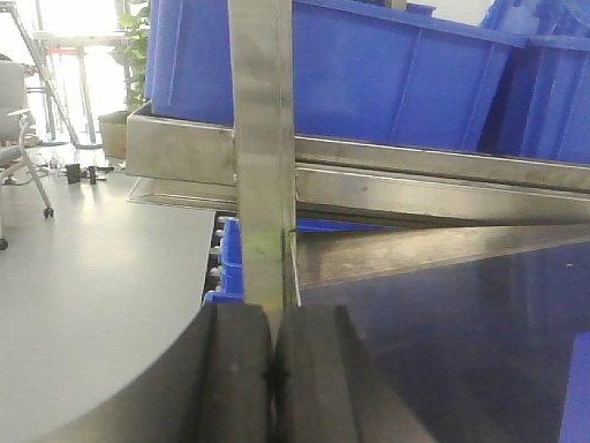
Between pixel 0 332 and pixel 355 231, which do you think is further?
pixel 0 332

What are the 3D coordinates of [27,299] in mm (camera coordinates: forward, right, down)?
(1988, -956, 278)

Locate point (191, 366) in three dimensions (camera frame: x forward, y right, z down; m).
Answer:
(0.089, -0.016, 0.023)

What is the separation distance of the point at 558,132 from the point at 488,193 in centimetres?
13.9

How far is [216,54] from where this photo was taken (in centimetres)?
65.7

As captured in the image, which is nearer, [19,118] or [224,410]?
[224,410]

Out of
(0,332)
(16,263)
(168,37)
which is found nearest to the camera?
(168,37)

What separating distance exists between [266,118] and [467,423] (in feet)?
1.186

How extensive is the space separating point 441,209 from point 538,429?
350 millimetres

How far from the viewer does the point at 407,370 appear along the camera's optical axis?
382 millimetres

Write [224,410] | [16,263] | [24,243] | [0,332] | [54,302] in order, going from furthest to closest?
[24,243], [16,263], [54,302], [0,332], [224,410]

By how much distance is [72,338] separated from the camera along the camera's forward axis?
5.705 ft

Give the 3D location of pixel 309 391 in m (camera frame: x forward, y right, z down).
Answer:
(0.086, 0.002, 0.025)

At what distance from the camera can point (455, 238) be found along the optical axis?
63.3 centimetres

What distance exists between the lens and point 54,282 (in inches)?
83.82

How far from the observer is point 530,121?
28.52 inches

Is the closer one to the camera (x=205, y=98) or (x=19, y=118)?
(x=205, y=98)

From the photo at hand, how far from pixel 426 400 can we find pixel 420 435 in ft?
0.962

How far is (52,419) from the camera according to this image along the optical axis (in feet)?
4.557

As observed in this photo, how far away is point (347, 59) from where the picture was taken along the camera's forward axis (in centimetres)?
69.6

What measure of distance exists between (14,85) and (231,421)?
3132 mm

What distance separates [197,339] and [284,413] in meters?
0.023

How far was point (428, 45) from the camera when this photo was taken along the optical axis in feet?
2.328
